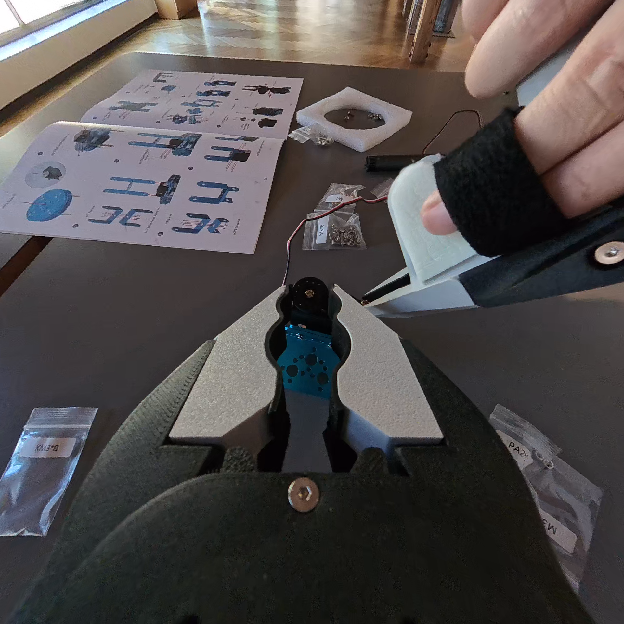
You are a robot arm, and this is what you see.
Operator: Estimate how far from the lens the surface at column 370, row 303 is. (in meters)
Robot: around 0.147 m
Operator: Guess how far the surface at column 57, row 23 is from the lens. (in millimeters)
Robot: around 2999 mm
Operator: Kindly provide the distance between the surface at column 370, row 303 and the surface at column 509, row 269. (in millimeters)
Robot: around 70 mm
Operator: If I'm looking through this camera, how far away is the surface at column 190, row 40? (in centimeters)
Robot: around 356.2 cm
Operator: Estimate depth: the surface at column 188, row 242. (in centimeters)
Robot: around 24.8 cm
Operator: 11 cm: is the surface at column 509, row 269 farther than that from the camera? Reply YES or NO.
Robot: NO
